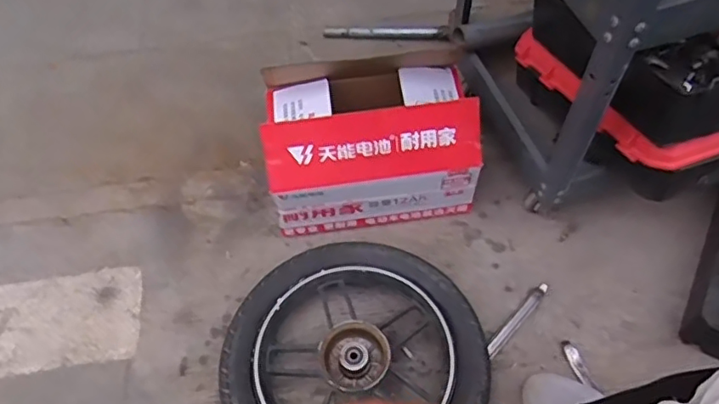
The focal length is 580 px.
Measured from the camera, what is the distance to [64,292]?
91.2 centimetres

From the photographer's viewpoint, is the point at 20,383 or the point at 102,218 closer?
the point at 20,383

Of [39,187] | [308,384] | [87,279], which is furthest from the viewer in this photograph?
[39,187]

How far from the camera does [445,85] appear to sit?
910 millimetres

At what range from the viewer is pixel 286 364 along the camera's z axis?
32.27 inches

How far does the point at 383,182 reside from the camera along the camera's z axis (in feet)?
2.82

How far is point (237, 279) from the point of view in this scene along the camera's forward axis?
0.91 metres

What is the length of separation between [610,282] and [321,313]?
440 millimetres

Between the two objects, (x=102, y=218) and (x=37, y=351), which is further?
(x=102, y=218)

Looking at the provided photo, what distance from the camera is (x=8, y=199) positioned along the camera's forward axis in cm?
101.0

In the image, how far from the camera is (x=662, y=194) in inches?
30.60

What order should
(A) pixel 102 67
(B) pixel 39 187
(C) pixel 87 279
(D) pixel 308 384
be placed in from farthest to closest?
1. (A) pixel 102 67
2. (B) pixel 39 187
3. (C) pixel 87 279
4. (D) pixel 308 384

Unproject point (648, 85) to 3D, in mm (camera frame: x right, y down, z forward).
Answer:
(337, -136, 674)

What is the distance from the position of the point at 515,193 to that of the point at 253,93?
0.52 meters

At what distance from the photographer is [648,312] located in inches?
33.21

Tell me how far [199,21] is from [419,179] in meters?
0.66

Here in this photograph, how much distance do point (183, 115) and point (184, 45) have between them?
187 millimetres

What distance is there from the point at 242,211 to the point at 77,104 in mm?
435

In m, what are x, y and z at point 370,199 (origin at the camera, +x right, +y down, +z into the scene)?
(0.017, -0.003, 0.880)

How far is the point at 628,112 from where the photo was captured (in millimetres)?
747

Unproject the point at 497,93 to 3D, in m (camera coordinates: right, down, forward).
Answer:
(0.218, -0.171, 0.913)

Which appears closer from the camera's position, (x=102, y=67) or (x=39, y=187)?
(x=39, y=187)

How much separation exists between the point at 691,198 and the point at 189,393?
0.79 meters
